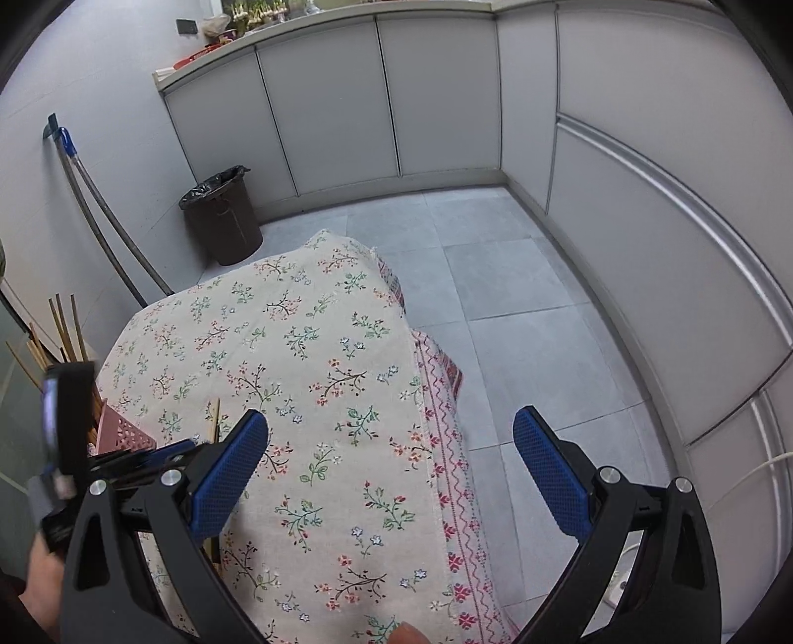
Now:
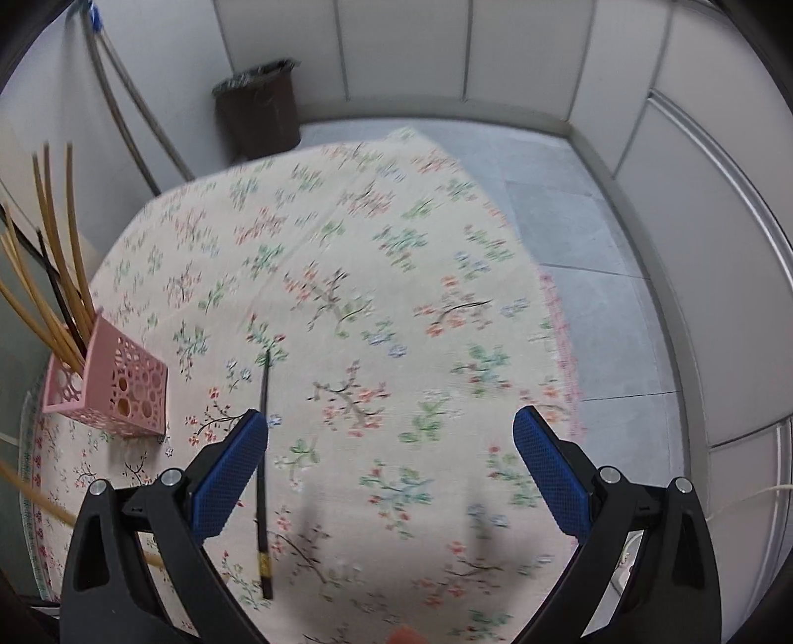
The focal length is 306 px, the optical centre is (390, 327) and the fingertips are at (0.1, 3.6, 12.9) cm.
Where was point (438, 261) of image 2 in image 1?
[328, 347]
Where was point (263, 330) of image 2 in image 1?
[215, 412]
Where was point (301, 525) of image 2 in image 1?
[239, 543]
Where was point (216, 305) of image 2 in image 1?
[185, 396]
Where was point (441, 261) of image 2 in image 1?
[330, 347]
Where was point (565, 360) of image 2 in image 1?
[433, 409]
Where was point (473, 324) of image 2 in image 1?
[351, 392]
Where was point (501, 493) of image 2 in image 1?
[375, 518]
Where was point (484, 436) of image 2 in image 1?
[360, 475]
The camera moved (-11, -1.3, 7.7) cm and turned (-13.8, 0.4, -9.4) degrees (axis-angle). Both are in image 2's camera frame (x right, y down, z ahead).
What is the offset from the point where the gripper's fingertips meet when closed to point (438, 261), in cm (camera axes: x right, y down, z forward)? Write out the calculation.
Same point in image 1: (328, 347)
Lens distortion: small
Without the rotation = (328, 347) rotated by (13.8, -0.4, 9.4) degrees = (328, 262)
Disparity in x = 328 - 438 = -110 px
Pixels from centre = 328 - 390 = -62 px
Depth = (focal length * move right - pixels from centre * move ahead) / disparity = (306 * (-11) - (-62) * 7.7) / (-110) = (-3366 - (-477.4)) / (-110) = -2888.6 / (-110) = 26.3 cm
Right of the camera = (x - centre x) * depth / focal length = (438 - 390) * 26.3 / 306 = 4.1 cm
Down from the camera = (y - centre y) * depth / focal length = (261 - 327) * 26.3 / 306 = -5.7 cm
From the fingertips = (right, down, depth) - fingertips = (4.1, -5.7, 26.3) - (0.1, 3.6, 12.9) = (4.0, -9.3, 13.4) cm
Is that point where the fingertips would close? no
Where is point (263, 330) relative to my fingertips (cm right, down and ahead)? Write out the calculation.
Same point in image 1: (215, 412)
Lens distortion: too large to triangulate
Estimated depth ≈ 24.3 cm
Right of the camera ≈ -10.8 cm
Down from the camera ≈ 0.2 cm
From the fingertips = (right, down, depth) - fingertips = (-10.8, 0.2, 24.3) - (0.1, 3.6, 12.9) = (-10.9, -3.4, 11.4) cm
Is that point where the fingertips would close? no
